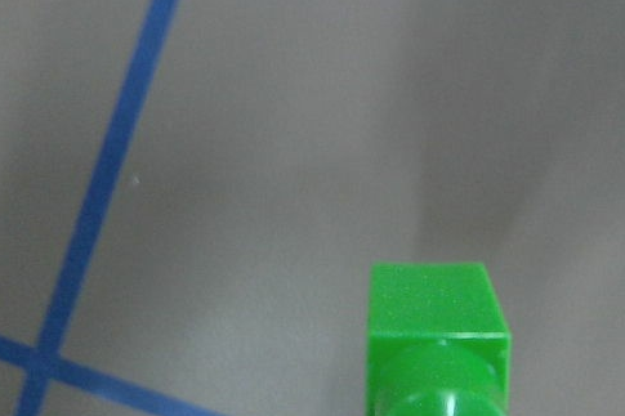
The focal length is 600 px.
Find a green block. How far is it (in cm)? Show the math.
Location: (438, 331)
Edges: (367, 357), (509, 357)
Size in pixels = 509 - 367 = 142 px
Actual size ≈ 3.2 cm
Depth = focal length * actual size / size in pixels = 600 * 3.2 / 142 = 13.5 cm
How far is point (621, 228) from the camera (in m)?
0.248
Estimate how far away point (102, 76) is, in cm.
23.6
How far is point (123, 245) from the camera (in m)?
0.242
